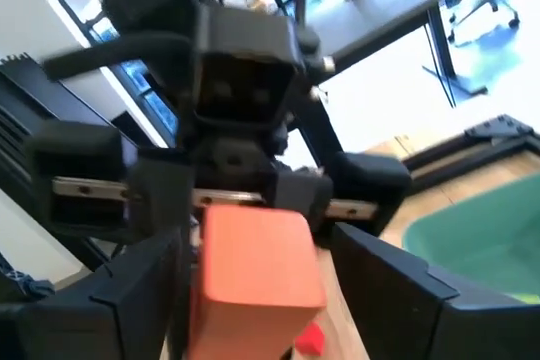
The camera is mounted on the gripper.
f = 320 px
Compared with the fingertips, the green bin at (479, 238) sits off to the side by 0.28 meters right.
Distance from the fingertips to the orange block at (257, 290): 0.02 meters.
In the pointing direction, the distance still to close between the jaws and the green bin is 0.24 meters.
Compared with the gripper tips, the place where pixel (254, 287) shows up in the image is lower.
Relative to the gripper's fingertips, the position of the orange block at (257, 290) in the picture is lower.
